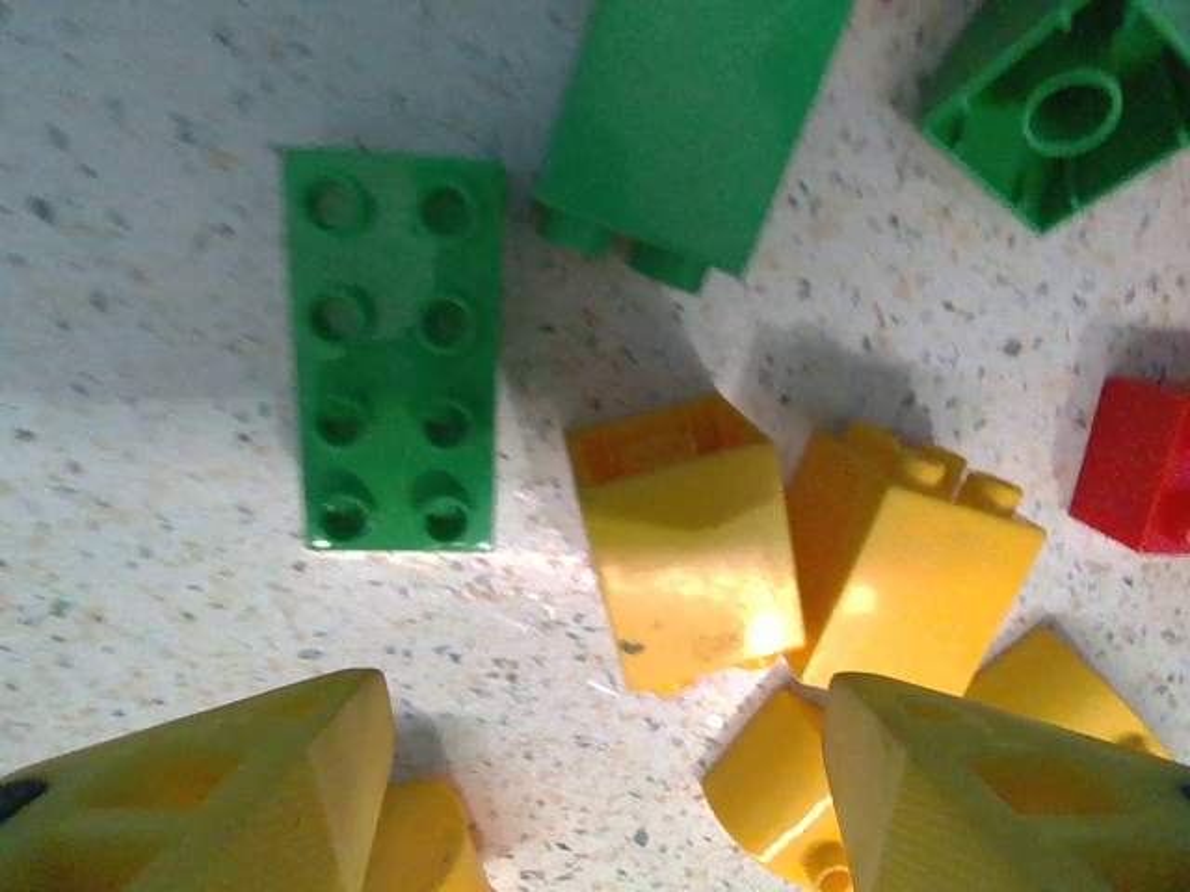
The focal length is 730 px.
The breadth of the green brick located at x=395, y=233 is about 3.0 cm.
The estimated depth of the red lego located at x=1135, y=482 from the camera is 14.1 cm.
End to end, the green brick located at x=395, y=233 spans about 6.1 cm.
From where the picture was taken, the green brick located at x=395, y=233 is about 10.7 cm away.
